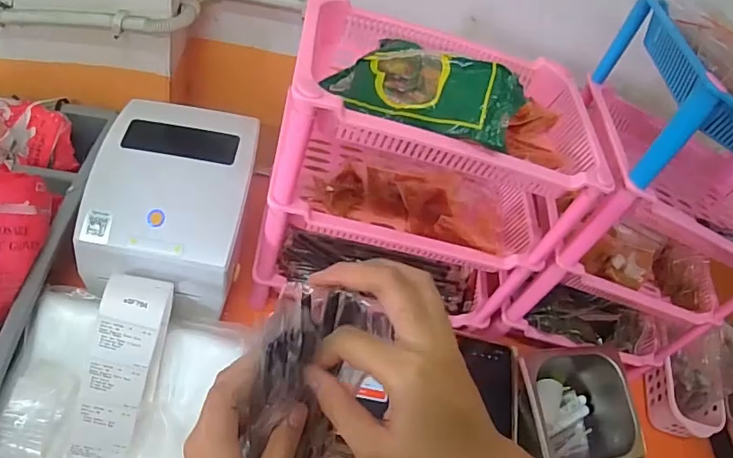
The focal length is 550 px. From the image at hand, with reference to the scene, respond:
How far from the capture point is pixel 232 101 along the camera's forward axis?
85.3 centimetres

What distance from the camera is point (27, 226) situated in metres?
0.495

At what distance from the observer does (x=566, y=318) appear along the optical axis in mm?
721

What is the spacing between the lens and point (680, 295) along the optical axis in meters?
0.712

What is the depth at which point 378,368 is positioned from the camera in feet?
0.874

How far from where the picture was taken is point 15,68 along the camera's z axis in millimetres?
671

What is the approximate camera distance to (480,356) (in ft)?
2.279
